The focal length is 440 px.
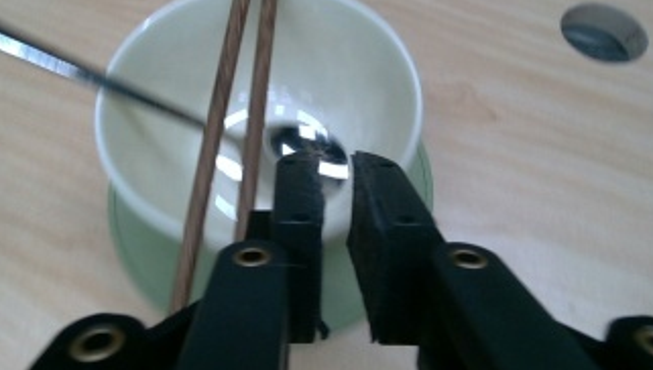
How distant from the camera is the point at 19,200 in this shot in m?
0.216

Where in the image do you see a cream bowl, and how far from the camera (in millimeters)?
[346,62], 200 millimeters

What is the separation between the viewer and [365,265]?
8.8cm

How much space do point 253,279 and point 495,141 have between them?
0.203 m

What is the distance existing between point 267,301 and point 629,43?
12.58 inches

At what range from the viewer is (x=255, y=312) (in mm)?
61

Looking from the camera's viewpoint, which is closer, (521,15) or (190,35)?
(190,35)

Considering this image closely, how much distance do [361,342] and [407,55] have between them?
0.121 metres

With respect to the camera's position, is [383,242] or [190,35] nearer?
[383,242]

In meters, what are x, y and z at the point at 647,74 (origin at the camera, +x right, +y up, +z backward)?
(0.185, 0.064, -0.264)

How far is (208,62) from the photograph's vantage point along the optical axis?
203 mm

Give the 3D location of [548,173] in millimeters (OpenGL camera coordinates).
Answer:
(113, 6, -233)

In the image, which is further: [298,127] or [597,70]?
[597,70]

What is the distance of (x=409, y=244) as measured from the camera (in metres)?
0.077

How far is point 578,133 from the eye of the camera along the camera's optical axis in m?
0.244

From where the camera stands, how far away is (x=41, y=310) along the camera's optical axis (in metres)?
0.193

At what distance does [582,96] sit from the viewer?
0.255m

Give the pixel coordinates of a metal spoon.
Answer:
(21, 47)

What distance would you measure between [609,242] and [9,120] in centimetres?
31.9
